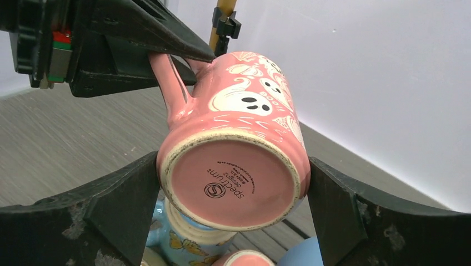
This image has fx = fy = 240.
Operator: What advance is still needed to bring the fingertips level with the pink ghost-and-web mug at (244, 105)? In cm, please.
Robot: Approximately 0.6 centimeters.
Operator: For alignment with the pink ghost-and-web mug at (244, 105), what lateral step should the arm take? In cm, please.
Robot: Right 0.7 centimeters.
